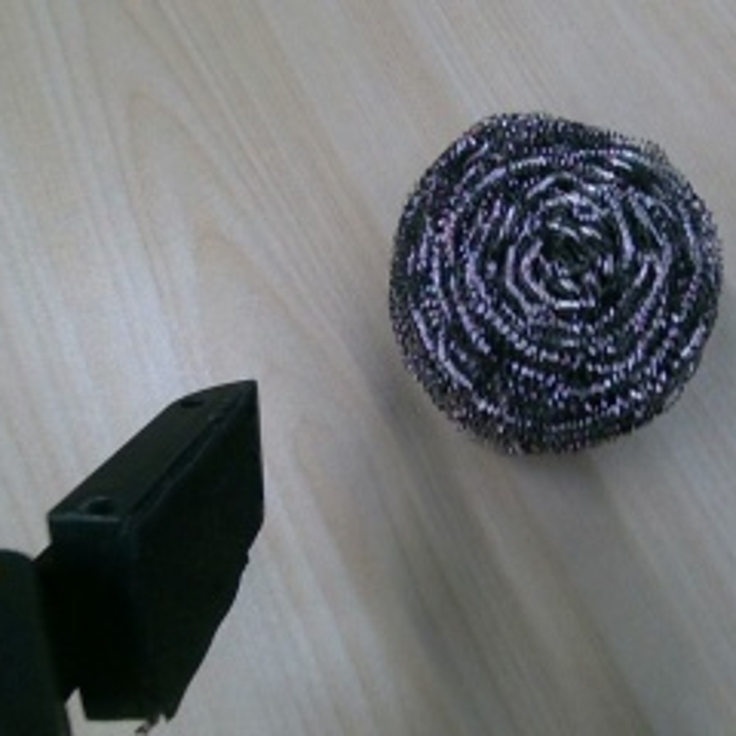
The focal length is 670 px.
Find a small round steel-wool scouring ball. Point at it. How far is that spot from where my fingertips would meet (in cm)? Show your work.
Where the fingertips would meet: pixel (496, 406), depth ≈ 11.2 cm
Small round steel-wool scouring ball: pixel (556, 271), depth ≈ 11.2 cm
Ahead = object depth - fingertip depth = 11.2 - 11.2 = 0.0 cm
Right of the fingertips ≈ 1.0 cm
Down from the fingertips ≈ -2.3 cm
Distance = sqrt(ahead^2 + right^2 + down^2) = sqrt(0.0^2 + 1.0^2 + (-2.3)^2) = 2.5 cm
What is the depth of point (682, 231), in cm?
11.3
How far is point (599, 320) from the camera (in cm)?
11.1
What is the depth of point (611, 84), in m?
0.162
